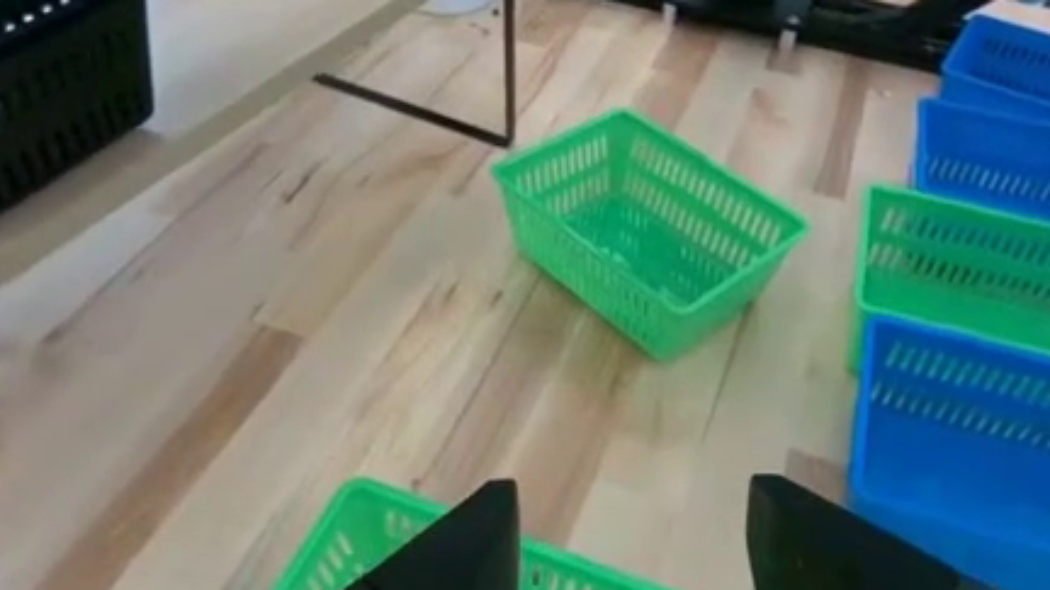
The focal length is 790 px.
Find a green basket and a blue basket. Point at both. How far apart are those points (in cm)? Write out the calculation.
Green basket: pixel (640, 224), depth ≈ 51.8 cm
Blue basket: pixel (1041, 171), depth ≈ 53.8 cm
Offset across the image ≈ 28.2 cm
Depth offset = 53.8 - 51.8 = 2.0 cm
Distance = √(offset across the image² + depth offset²) = √(28.2² + 2.0²) = 28.3 cm
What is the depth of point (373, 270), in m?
0.477
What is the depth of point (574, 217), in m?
0.516
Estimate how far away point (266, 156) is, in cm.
54.3
